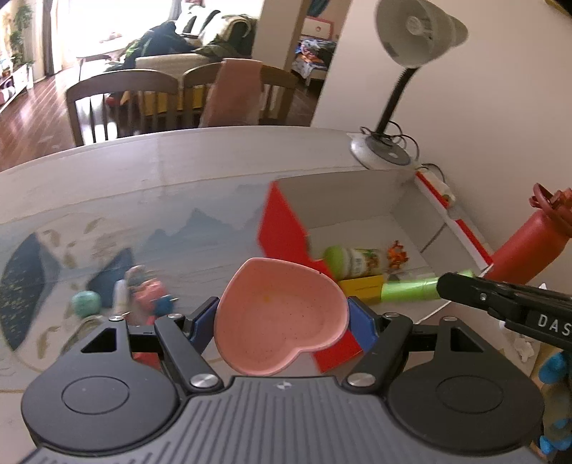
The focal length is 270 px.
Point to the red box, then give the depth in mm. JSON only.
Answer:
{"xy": [282, 228], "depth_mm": 295}

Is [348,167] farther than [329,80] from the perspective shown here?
No

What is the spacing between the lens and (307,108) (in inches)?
99.86

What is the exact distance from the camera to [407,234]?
1.493 feet

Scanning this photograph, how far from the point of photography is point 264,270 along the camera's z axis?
5.74 inches

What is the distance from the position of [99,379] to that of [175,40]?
7.512ft

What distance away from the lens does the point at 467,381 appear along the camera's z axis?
51 mm

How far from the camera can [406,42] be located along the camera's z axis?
0.33 metres

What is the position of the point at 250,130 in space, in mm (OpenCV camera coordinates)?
(-75, -242, 564)

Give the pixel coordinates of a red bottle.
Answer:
[529, 246]

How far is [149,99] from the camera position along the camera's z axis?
1.42 m

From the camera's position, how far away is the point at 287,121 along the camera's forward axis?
224.1cm

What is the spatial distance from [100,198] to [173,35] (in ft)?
6.49

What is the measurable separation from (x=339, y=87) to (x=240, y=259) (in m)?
0.94

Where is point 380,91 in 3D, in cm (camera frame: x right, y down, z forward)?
(33.8, -51.5, 79.2)

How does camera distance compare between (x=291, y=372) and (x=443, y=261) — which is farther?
(x=443, y=261)

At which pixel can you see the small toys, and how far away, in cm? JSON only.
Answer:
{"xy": [136, 296], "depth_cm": 26.6}

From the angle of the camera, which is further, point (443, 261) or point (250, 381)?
point (443, 261)

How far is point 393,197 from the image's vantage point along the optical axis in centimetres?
44.2

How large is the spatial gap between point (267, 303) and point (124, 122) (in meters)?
2.06
